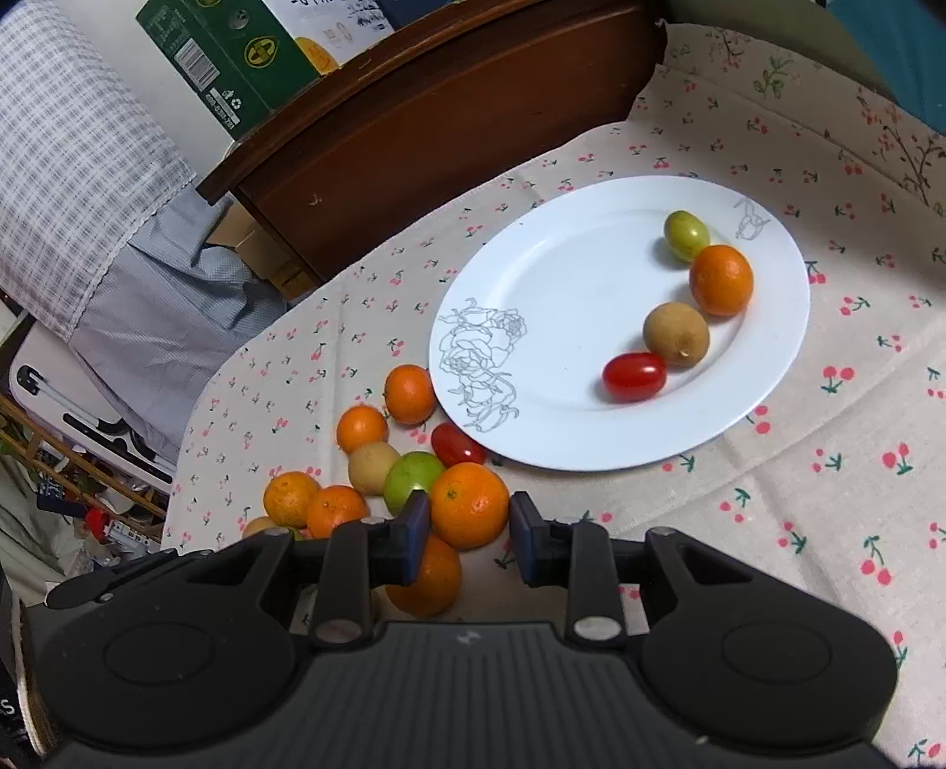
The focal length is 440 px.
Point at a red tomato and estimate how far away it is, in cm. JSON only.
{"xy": [632, 377], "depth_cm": 16.5}
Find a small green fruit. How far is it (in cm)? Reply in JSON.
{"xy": [686, 236], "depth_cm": 18.7}
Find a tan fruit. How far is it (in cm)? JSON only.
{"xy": [677, 332], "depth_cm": 15.7}
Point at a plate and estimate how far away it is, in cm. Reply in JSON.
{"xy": [563, 284], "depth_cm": 23.8}
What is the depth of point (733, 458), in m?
0.142
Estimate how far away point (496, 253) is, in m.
0.273
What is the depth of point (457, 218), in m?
0.350
